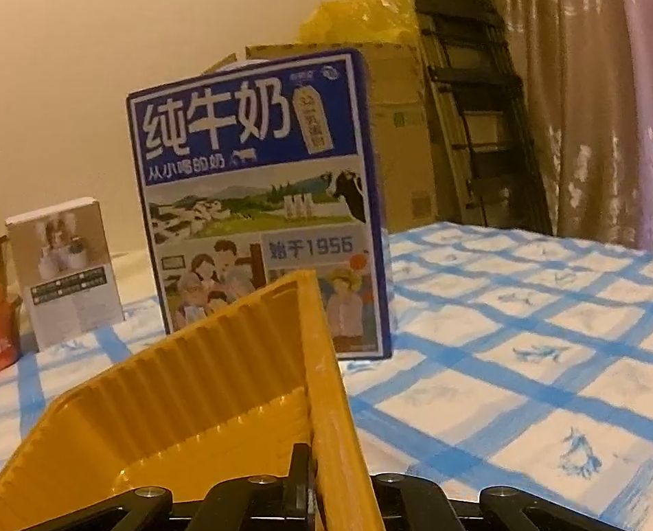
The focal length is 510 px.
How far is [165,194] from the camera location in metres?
0.462

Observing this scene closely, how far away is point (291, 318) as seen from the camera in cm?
28.5

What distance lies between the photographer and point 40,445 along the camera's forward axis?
9.46 inches

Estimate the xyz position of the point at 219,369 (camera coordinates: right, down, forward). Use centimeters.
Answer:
(-6.2, 5.9, 29.0)

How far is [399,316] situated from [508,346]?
0.142 metres

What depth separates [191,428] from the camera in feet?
0.961

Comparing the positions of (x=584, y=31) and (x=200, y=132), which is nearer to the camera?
(x=200, y=132)

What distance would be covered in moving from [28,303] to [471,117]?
1.469 meters

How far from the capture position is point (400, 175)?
3.378ft

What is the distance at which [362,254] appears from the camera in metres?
0.441

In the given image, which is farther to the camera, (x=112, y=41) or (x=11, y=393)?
(x=112, y=41)

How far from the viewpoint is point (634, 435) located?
0.275m

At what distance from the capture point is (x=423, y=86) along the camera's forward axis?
102.3cm

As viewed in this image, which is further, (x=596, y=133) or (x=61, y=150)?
(x=596, y=133)

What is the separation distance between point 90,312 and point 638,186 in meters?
1.549

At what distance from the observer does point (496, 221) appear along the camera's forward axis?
1722 mm

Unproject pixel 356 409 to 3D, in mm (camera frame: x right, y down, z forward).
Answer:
(23, 106, 370)

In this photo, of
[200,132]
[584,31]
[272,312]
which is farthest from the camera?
[584,31]

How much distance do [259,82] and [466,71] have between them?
1370 millimetres

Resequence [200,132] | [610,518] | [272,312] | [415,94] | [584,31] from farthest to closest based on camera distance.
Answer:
[584,31], [415,94], [200,132], [272,312], [610,518]

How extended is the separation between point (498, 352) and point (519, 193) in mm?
1518

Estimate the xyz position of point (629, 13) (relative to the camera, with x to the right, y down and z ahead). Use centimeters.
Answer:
(91.0, -80.2, 123.4)

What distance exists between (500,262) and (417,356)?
1.164 feet
